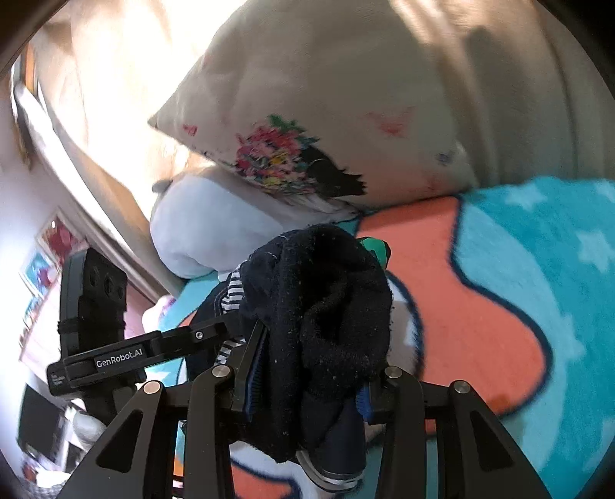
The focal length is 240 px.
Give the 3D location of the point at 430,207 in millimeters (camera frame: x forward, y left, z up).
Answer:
(246, -150, 66)

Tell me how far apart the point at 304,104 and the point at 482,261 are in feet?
0.692

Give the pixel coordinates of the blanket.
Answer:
[538,288]

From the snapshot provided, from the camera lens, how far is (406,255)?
8.89 inches

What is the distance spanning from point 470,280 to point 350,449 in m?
0.165

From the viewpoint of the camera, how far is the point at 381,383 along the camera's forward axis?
0.257ft

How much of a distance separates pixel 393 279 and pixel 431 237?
63 mm

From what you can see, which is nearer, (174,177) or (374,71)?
(374,71)

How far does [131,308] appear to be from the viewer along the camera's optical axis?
1.402 meters

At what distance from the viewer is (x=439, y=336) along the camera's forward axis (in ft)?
0.510

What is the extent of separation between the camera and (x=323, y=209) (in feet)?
1.098

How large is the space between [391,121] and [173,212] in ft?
1.230

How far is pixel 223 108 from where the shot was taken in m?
0.198

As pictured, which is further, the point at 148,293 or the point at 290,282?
the point at 148,293

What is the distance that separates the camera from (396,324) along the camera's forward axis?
7.29 inches

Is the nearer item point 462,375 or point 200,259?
point 462,375

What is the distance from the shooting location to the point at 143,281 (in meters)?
1.253

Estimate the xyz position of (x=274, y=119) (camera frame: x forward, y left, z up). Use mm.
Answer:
(195, 28, 138)
